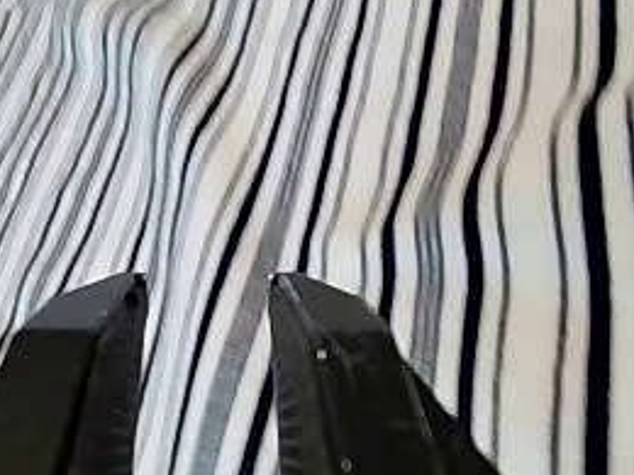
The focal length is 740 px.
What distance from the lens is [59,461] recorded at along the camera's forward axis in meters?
0.059

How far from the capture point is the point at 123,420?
7.6 centimetres

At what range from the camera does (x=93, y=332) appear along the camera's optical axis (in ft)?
0.239

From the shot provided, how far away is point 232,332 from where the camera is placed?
16.4 cm

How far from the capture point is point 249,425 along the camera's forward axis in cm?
14.9

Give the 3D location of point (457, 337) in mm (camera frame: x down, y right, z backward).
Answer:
(19, 25, -140)

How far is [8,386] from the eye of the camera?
65 mm

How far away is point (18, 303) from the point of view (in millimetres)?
204

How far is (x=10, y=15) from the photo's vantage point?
0.317 meters

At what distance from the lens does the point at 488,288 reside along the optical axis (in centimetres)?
14.2
